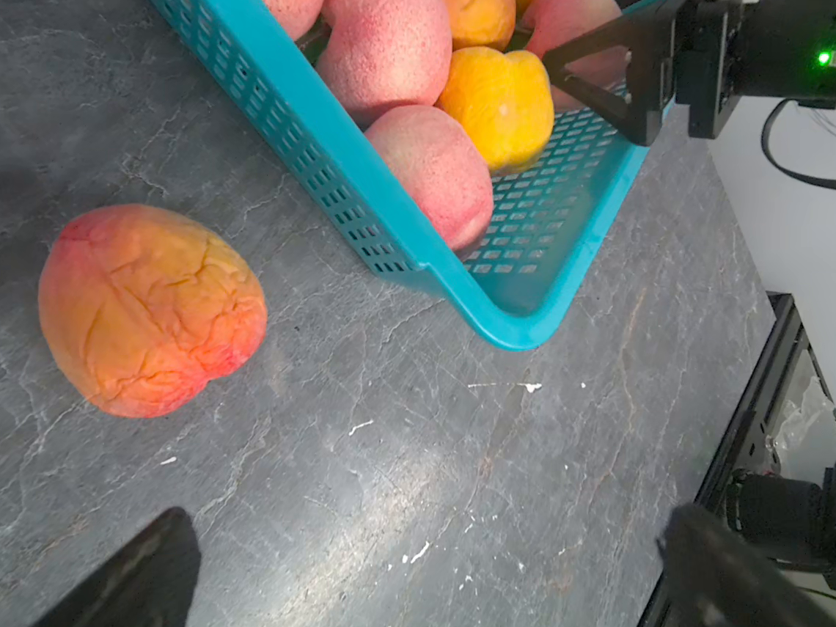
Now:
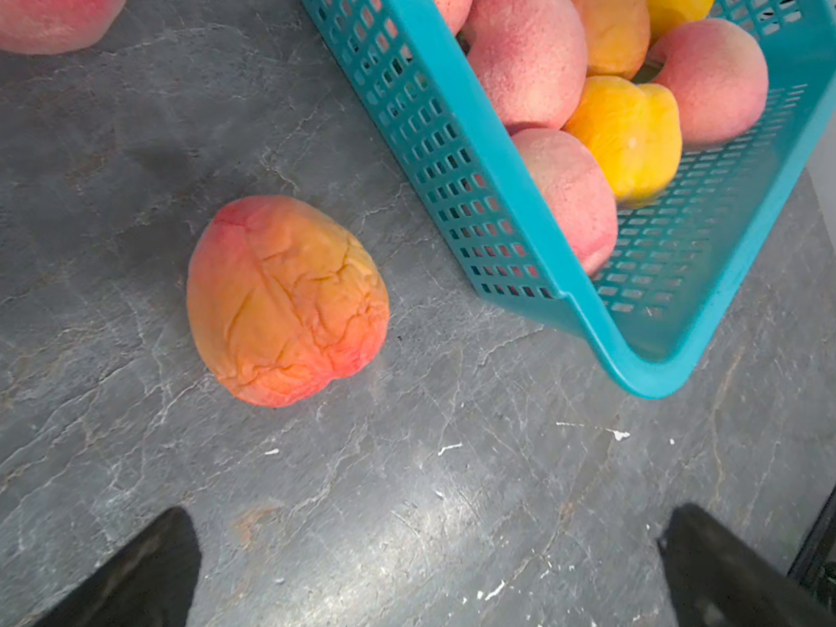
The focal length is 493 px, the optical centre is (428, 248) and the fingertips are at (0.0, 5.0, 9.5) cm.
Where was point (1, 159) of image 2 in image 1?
out of view
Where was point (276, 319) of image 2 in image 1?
[133, 330]
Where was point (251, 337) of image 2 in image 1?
[109, 352]
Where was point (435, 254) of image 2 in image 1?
[326, 240]
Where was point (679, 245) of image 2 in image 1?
[556, 202]
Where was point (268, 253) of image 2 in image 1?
[116, 264]
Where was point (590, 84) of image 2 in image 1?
[458, 57]
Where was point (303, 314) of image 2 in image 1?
[161, 321]
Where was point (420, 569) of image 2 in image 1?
[340, 546]
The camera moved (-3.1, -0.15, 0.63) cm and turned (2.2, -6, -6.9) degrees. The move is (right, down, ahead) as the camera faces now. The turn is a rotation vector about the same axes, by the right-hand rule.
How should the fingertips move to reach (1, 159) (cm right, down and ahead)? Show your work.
In image 1: out of view, so can't triangulate
Estimated depth ≈ 17.7 cm
Right of the camera ≈ -15.4 cm
Down from the camera ≈ -3.0 cm
From the fingertips = (right, down, depth) - fingertips = (-15.4, -3.0, 17.7) - (0.0, 5.0, 9.5) = (-15.4, -8.0, 8.2) cm
Between the fingers? no
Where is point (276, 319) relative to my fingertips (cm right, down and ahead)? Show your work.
In image 1: (133, 330)
Lens distortion: small
Corrected for the turn = (133, 330) rotated by (-2.2, 6, 6.9) degrees = (189, 313)
Parallax in x = 189 - 276 = -87 px
Pixels from centre = 189 - 428 = -239 px
Depth = (focal length · move right - pixels from centre · move ahead) / parallax = (493 · (-3.1) - (-239) · 0.63) / (-87) = (-1528.3 - (-150.57)) / (-87) = -1377.73 / (-87) = 15.8 cm
Right of the camera = (x - centre x) · depth / focal length = (276 - 428) · 15.8 / 493 = -4.9 cm
Down from the camera = (y - centre y) · depth / focal length = (319 - 248) · 15.8 / 493 = 2.3 cm
From the fingertips = (right, down, depth) - fingertips = (-4.9, 2.3, 15.8) - (0.0, 5.0, 9.5) = (-4.9, -2.7, 6.3) cm
Between the fingers? no
